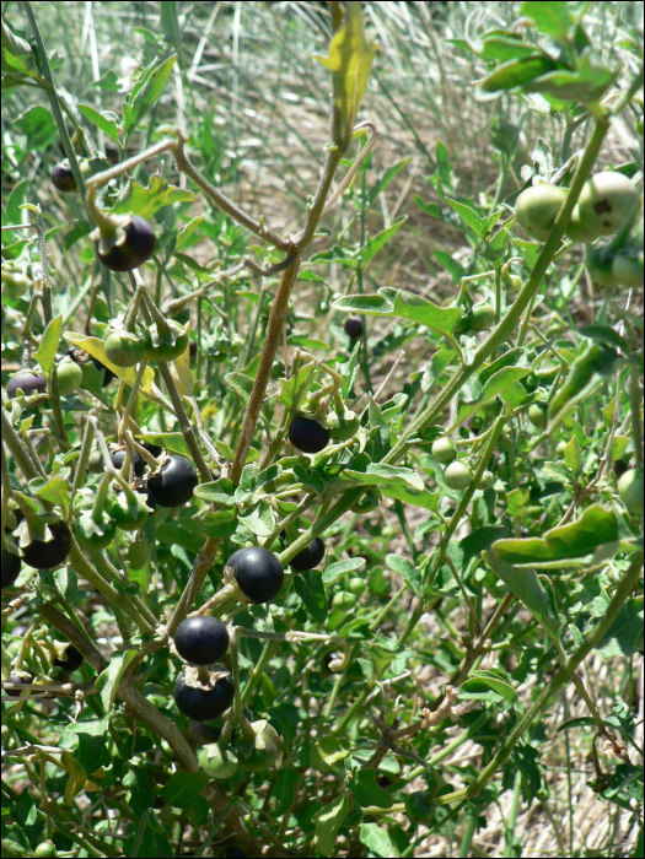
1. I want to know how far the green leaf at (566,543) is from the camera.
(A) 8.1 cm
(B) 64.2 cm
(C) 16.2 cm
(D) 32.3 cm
(C)
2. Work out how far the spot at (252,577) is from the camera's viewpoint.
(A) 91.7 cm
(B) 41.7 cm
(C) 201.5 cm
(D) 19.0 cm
(D)
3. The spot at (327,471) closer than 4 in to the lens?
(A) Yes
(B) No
(B)
